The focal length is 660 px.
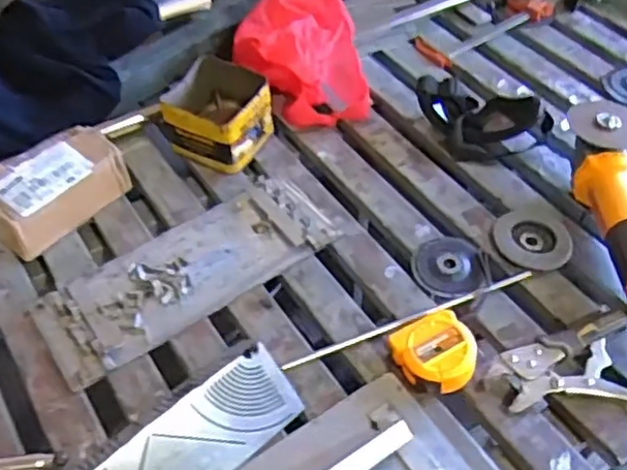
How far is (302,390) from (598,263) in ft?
1.360

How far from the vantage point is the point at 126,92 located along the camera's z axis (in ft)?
3.063

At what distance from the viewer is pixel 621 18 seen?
1104 millimetres

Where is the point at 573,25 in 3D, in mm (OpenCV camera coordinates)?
(437, -352, 1095)

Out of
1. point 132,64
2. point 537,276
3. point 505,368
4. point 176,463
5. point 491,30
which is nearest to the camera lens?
point 176,463

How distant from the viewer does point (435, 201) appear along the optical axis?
2.860 feet

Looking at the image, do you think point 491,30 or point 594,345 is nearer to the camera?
point 594,345

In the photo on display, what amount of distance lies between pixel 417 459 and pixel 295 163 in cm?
42.9

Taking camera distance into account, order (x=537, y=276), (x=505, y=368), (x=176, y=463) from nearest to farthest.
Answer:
1. (x=176, y=463)
2. (x=505, y=368)
3. (x=537, y=276)

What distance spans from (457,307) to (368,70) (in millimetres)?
459

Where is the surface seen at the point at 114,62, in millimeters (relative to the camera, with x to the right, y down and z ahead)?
(-284, -246, 936)

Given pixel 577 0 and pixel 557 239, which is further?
pixel 577 0

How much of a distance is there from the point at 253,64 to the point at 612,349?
0.599 metres

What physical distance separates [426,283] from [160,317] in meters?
0.309

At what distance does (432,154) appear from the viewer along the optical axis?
933 millimetres

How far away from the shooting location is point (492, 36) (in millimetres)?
1069

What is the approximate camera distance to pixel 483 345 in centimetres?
73.8

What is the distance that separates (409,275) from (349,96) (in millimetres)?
305

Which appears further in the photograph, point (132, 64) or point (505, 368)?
point (132, 64)

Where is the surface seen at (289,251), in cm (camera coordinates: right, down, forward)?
(-2.9, 2.0, 79.6)

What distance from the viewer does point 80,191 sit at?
803mm

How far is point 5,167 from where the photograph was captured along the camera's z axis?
31.25 inches

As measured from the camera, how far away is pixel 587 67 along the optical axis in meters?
1.030
